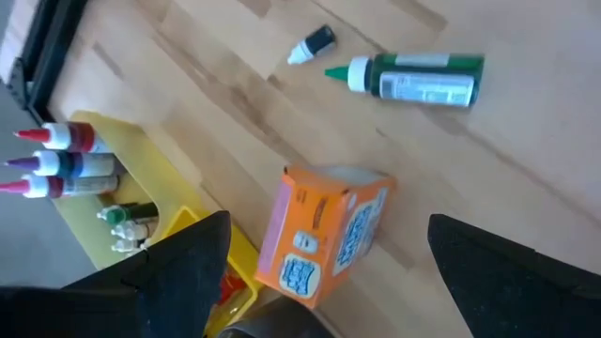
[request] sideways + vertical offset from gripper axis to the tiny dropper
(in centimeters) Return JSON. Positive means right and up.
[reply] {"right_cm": 0, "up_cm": 7}
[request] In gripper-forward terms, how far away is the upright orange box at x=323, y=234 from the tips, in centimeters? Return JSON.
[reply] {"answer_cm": 4}
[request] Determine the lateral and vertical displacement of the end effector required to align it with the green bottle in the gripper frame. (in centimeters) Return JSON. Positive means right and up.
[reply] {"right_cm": 7, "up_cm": 4}
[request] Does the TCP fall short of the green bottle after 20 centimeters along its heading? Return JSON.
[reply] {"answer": false}
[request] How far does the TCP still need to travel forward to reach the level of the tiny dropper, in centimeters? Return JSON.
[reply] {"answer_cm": 20}
